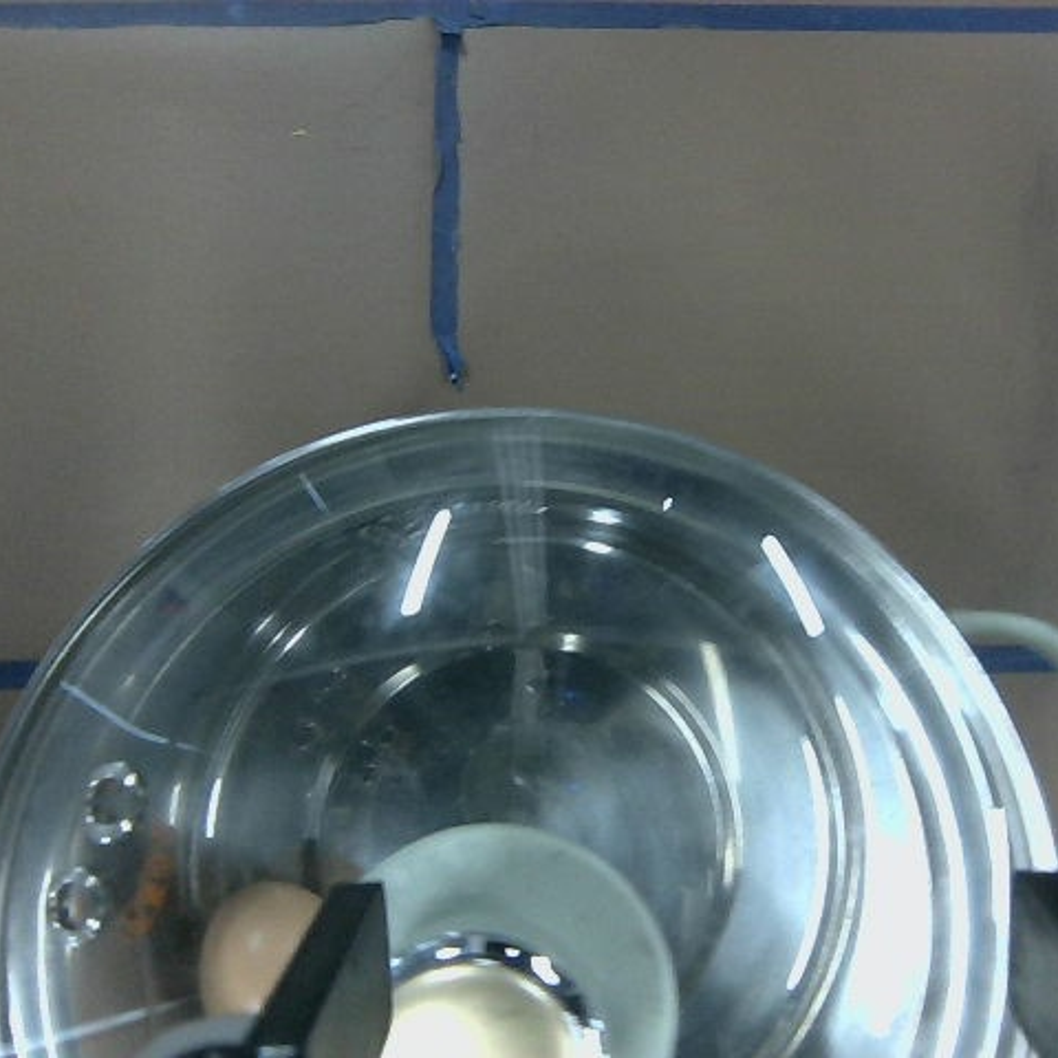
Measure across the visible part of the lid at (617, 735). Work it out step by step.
Physical size ≈ 22.5 cm
Endpoints: (7, 735), (1015, 735)
Size in pixels = 1015 − 7 = 1008 px
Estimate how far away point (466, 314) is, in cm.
36.8
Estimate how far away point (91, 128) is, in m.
0.37
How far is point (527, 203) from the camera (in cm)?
37.1
